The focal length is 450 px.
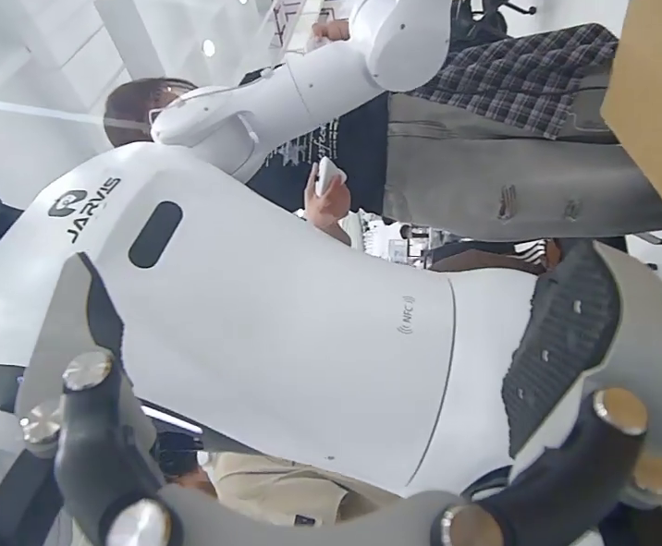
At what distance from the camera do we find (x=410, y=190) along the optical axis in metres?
0.855

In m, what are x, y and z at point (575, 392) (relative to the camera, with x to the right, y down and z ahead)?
(0.041, 0.020, 0.076)

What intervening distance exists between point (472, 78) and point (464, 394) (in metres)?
0.683

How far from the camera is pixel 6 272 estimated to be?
350 millimetres

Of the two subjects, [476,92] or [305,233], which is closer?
[305,233]

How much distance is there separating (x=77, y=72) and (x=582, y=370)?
501.7 cm

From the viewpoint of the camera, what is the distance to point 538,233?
0.857m

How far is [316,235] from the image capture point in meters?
0.438

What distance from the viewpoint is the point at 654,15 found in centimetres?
21.4

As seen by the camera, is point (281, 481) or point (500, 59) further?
point (281, 481)

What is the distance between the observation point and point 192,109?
1.660 ft

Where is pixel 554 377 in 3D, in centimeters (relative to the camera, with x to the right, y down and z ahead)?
(4.2, 2.0, 8.6)

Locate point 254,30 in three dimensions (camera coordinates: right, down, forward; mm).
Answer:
(-1100, -3338, 5774)

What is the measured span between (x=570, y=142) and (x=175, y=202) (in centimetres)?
73.1

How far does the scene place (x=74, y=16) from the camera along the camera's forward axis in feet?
12.516

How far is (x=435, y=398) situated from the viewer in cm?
36.1

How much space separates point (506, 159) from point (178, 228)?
2.097 ft

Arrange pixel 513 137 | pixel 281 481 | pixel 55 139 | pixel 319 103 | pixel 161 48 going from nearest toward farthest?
pixel 319 103 < pixel 513 137 < pixel 281 481 < pixel 55 139 < pixel 161 48

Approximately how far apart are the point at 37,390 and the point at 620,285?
113mm

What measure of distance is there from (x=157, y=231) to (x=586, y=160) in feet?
2.450

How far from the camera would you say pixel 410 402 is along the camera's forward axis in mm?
362

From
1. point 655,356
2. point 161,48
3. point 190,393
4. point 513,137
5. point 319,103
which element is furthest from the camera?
point 161,48

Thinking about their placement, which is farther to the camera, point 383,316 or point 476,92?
point 476,92
